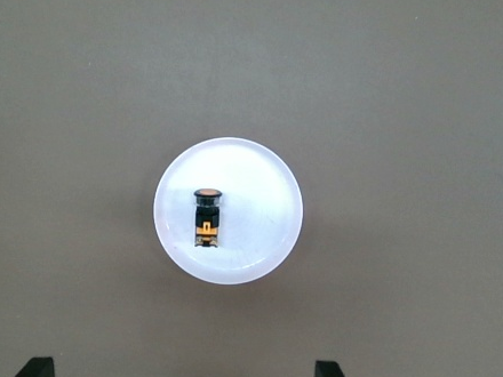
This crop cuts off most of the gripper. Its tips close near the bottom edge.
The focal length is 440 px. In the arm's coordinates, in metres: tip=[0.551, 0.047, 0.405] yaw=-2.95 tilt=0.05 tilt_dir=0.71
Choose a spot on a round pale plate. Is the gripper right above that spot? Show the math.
Round pale plate: pixel (262, 209)
Where the gripper would land: (219, 215)
Gap right in the picture ≈ 0.055 m
Gap up in the picture ≈ 0.005 m
Picture right, in the arm's axes = (cos(yaw), sin(yaw)) = (cos(-2.95), sin(-2.95)) = (-0.982, -0.190)
Picture up, in the arm's axes = (-sin(yaw), cos(yaw)) = (0.190, -0.982)
Move = gap right · picture right + gap up · picture up = 0.055 · (-0.982, -0.190) + 0.005 · (0.190, -0.982) = (-0.053, -0.015) m
Goal = tip + move = (0.551, 0.047) + (-0.053, -0.015) = (0.498, 0.032) m
Length of the move = √((-0.053)² + (-0.015)²) = 0.055 m
Lined up (within 0.02 m)? 0.055 ≥ 0.02, so no
